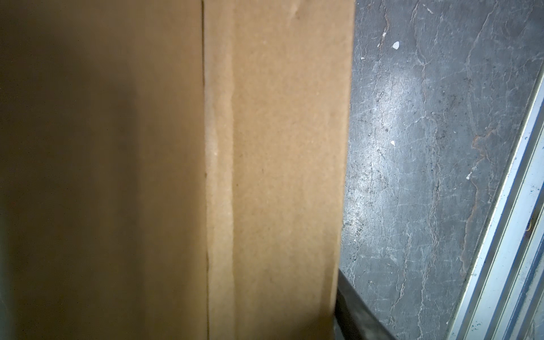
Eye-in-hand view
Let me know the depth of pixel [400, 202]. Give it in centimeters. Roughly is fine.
22 cm
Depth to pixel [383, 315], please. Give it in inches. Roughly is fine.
9 in
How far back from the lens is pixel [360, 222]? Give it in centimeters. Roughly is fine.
23 cm
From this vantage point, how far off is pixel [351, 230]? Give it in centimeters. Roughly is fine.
23 cm
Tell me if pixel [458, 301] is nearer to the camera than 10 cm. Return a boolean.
false
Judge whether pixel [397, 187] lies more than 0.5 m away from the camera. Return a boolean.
false
